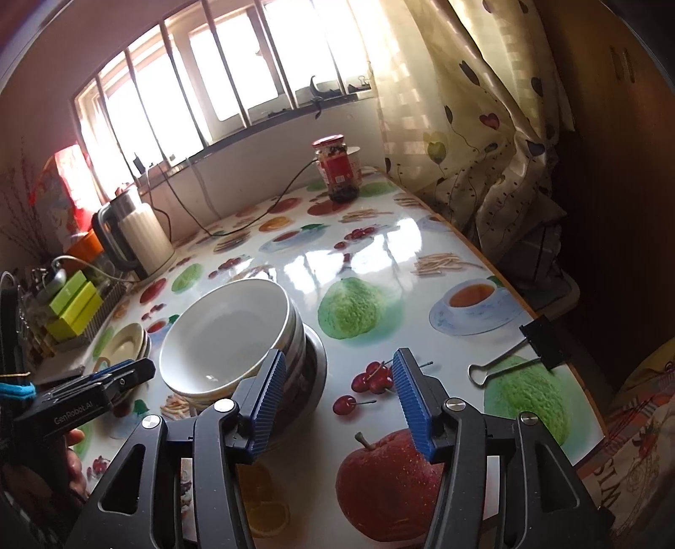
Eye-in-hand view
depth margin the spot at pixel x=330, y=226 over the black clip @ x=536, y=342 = 0.272 meters
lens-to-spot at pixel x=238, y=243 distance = 0.510 meters
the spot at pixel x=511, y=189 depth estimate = 0.416 meters
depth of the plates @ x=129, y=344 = 0.304 meters
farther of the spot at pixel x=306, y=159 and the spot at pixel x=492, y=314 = the spot at pixel x=306, y=159
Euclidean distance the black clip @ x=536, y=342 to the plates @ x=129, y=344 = 0.517 meters
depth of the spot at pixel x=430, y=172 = 0.523 meters
